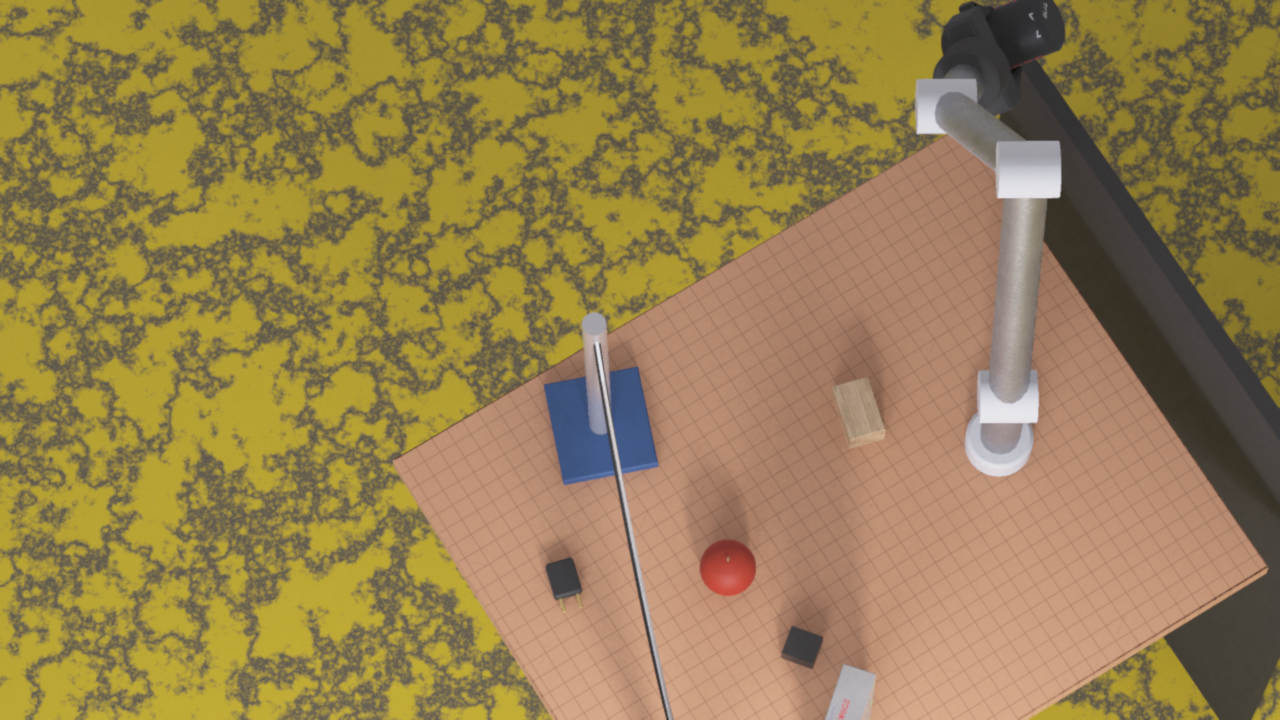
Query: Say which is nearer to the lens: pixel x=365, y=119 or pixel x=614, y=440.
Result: Pixel x=614, y=440.
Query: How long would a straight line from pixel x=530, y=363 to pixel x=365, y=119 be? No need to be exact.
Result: 0.4 metres.
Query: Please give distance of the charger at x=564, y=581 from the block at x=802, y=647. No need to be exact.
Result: 0.3 metres.
